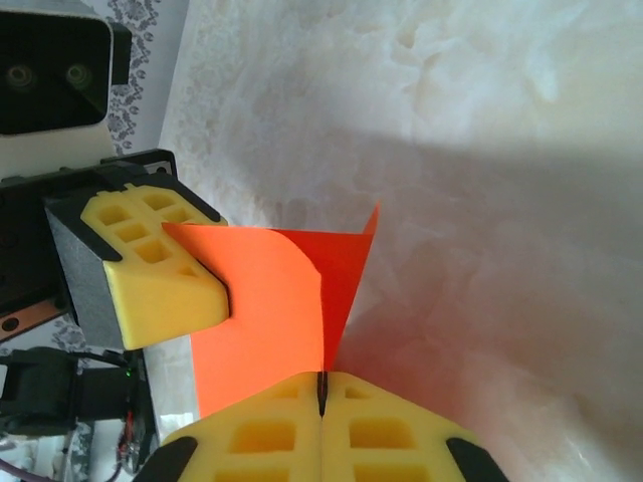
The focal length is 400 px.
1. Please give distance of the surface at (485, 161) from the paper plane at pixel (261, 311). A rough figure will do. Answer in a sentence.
The direct distance between the surface at (485, 161) and the paper plane at pixel (261, 311) works out to 86mm.
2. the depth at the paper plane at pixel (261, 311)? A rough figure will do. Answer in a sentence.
The distance between the camera and the paper plane at pixel (261, 311) comes out to 130mm.
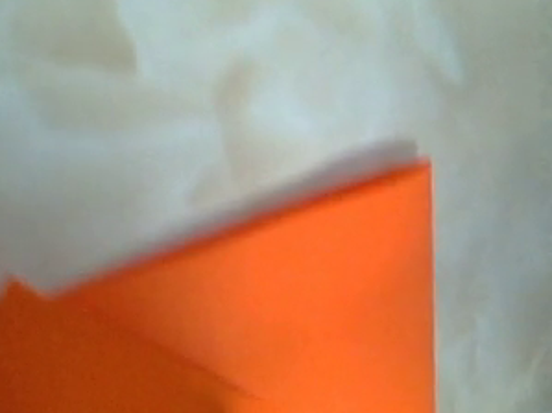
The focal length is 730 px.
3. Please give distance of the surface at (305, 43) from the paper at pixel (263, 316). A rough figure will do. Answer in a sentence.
The direct distance between the surface at (305, 43) and the paper at pixel (263, 316) works out to 37mm.
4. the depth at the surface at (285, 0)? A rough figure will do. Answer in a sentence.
The distance between the camera and the surface at (285, 0) comes out to 95mm.
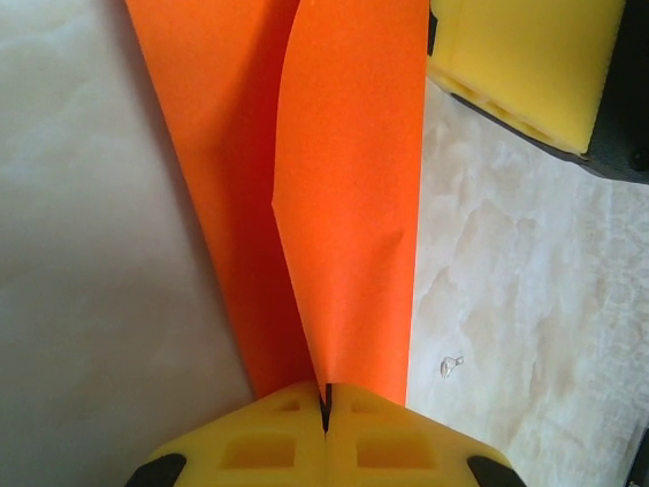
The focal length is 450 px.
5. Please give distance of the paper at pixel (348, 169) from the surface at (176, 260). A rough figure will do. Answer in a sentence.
The direct distance between the paper at pixel (348, 169) and the surface at (176, 260) works out to 39mm.
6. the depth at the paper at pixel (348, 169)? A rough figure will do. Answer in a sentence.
The distance between the camera and the paper at pixel (348, 169) comes out to 92mm.
